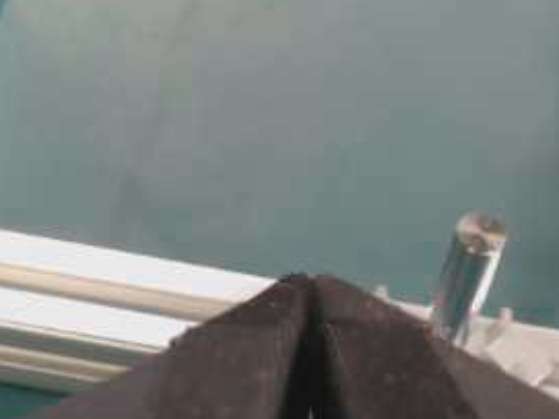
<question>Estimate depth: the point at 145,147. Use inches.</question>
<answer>16.2 inches.</answer>
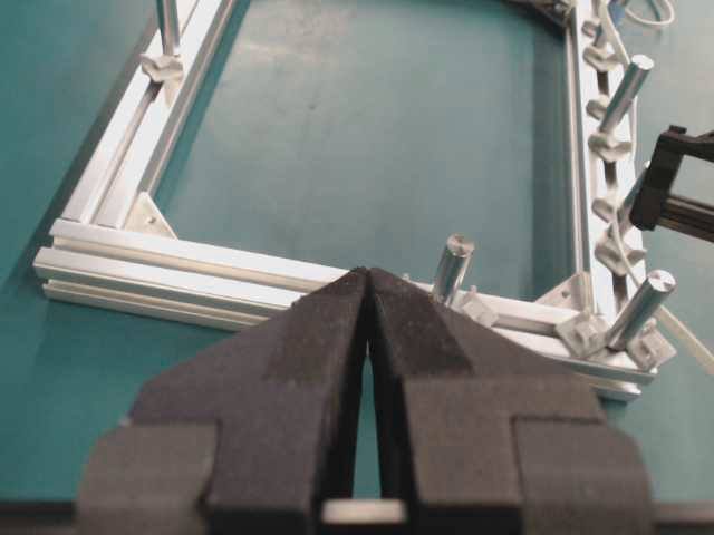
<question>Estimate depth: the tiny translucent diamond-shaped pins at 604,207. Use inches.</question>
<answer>15.3 inches.</answer>
